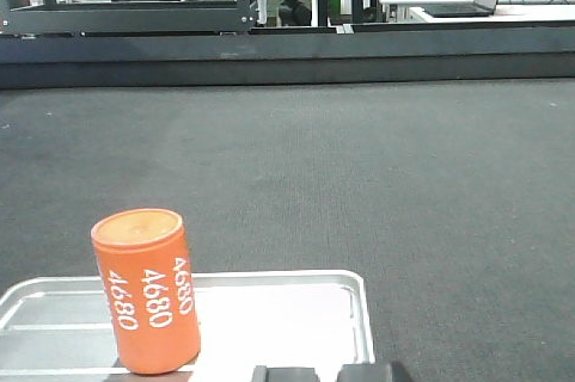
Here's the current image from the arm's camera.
Grasp planning: width of the capacitor? Answer in centimeters.
Answer: Close to 4.4 centimeters.
Length of the capacitor? Answer in centimeters.
Answer: Looks like 9.2 centimeters.
Nearer to camera: the capacitor, or the tray?
Answer: The capacitor is closer to the camera.
